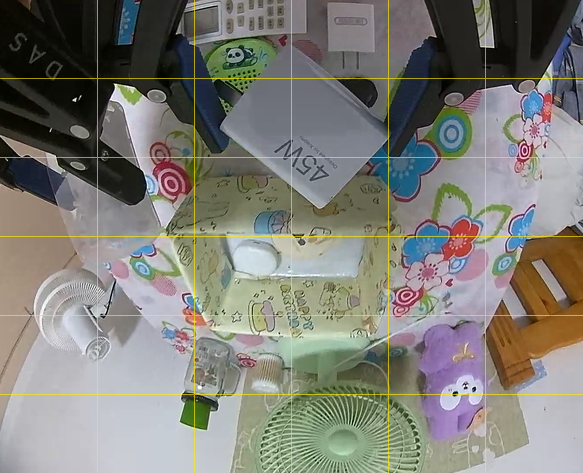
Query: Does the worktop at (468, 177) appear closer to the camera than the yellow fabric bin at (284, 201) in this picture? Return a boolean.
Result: false
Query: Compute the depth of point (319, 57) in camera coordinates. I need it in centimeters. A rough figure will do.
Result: 20 centimetres
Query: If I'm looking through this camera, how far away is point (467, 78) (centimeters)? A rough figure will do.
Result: 6 centimetres
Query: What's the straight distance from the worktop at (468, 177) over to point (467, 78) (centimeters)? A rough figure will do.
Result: 25 centimetres
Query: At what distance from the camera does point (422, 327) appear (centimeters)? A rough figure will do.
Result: 44 centimetres
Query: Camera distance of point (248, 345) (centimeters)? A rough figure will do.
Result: 51 centimetres
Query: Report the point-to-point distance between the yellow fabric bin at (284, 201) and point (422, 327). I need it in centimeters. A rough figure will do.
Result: 39 centimetres
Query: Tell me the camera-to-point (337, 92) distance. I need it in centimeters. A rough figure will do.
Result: 9 centimetres
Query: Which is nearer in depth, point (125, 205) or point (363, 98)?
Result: point (125, 205)
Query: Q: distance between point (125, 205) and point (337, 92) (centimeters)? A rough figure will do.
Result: 12 centimetres
